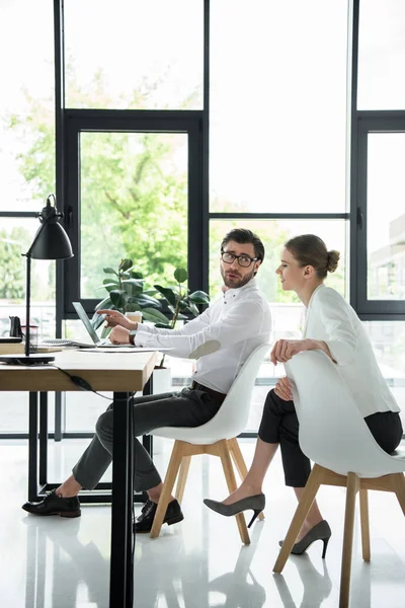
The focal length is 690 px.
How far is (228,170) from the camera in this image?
4668 millimetres

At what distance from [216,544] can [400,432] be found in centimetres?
88

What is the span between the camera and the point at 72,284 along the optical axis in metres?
4.65

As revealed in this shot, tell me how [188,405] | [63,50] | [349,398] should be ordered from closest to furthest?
1. [349,398]
2. [188,405]
3. [63,50]

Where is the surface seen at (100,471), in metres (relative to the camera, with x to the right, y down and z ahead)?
(-0.41, 0.68, 2.82)

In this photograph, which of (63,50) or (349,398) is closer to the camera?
(349,398)

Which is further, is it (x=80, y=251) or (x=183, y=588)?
(x=80, y=251)

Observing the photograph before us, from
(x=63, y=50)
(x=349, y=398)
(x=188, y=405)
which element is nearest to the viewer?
(x=349, y=398)

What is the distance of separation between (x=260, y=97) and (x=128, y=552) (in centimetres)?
348

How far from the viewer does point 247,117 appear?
4676 millimetres

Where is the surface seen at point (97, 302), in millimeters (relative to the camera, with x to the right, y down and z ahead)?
(-696, -10, 4617)

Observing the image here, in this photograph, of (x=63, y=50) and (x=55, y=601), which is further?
(x=63, y=50)

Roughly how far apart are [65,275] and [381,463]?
3020mm

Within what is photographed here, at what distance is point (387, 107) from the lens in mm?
4637

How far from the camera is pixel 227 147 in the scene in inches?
184

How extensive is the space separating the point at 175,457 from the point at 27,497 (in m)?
0.98

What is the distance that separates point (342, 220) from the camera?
4.70 metres

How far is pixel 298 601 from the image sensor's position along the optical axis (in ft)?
7.07

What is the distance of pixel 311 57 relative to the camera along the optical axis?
184 inches

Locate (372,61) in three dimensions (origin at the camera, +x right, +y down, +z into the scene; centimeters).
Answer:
(113, -161, 461)

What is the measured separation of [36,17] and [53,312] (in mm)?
1946

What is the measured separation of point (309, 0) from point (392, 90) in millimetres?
819

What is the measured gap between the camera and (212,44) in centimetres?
461
